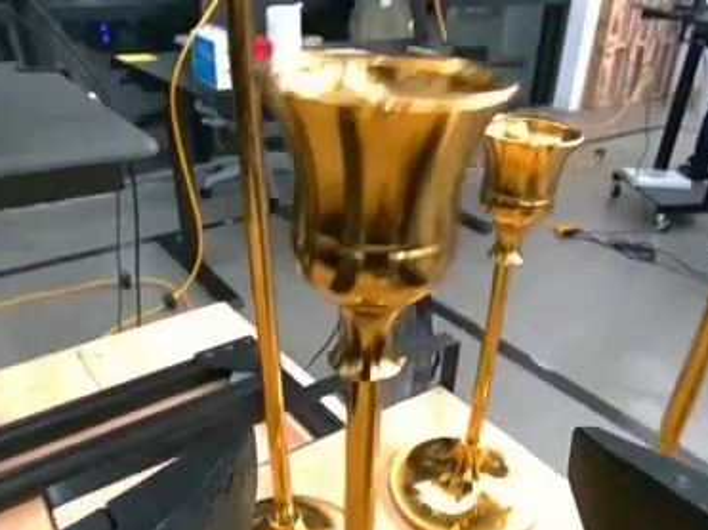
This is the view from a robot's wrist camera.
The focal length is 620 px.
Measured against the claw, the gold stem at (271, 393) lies left.
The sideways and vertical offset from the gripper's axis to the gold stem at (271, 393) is 4.0 centimeters left and 2.5 centimeters down.
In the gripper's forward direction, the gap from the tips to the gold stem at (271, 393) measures 7.5 centimeters.
